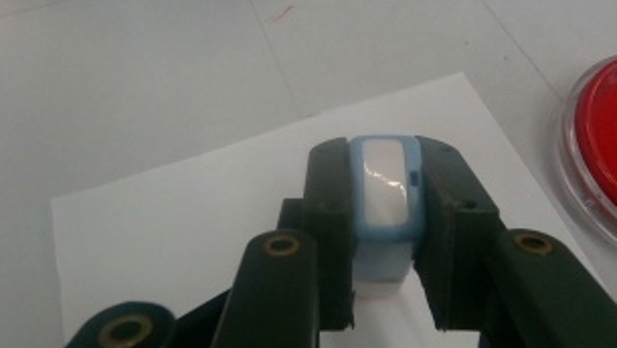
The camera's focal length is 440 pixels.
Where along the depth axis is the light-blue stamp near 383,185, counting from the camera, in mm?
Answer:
The light-blue stamp near 383,185 sits about 73 mm away.
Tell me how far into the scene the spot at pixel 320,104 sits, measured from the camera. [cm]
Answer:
I'd say 15.8 cm.
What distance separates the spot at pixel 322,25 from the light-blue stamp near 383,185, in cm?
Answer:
approx 12.0 cm
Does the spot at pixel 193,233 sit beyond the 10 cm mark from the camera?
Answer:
Yep
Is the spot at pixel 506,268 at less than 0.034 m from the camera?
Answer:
Nope
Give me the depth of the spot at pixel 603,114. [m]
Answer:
The camera is 0.135 m from the spot at pixel 603,114.
